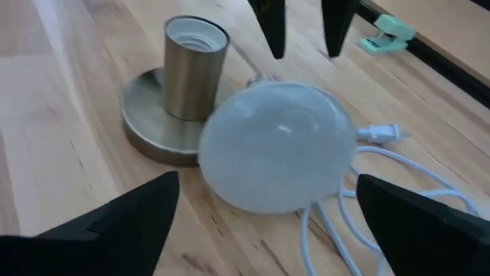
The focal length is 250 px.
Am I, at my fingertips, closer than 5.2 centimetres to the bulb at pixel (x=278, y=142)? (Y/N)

Y

